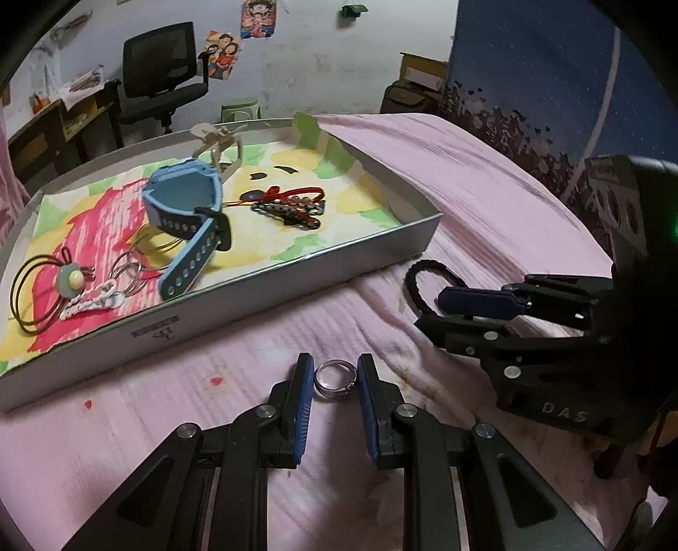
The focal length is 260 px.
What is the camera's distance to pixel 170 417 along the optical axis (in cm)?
8.9

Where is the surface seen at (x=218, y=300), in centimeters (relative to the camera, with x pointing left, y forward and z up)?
(4.9, 10.3, -0.2)

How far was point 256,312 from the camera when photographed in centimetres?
12.8

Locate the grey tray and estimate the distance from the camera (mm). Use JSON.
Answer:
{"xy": [254, 288], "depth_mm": 111}

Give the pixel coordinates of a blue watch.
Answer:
(186,211)

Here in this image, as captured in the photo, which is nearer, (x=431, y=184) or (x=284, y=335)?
(x=284, y=335)

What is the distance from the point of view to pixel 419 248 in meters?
0.173

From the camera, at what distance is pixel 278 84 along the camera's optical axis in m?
1.450

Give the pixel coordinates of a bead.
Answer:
(70, 281)

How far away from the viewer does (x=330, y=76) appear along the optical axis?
5.197ft

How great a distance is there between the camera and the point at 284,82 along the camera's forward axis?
4.774ft

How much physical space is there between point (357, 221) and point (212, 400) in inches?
6.02

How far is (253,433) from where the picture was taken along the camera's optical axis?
65mm

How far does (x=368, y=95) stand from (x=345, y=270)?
257.3cm

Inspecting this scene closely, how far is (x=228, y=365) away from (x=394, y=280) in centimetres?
10.8

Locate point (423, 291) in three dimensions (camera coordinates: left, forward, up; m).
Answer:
(-0.056, 0.160, 0.003)

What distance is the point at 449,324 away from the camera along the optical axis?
0.412 ft

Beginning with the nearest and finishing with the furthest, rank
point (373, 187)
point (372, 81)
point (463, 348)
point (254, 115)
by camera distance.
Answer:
point (463, 348)
point (373, 187)
point (254, 115)
point (372, 81)

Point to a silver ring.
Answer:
(334, 380)

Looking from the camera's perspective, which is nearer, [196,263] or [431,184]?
[196,263]

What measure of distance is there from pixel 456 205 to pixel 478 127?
1.053 meters
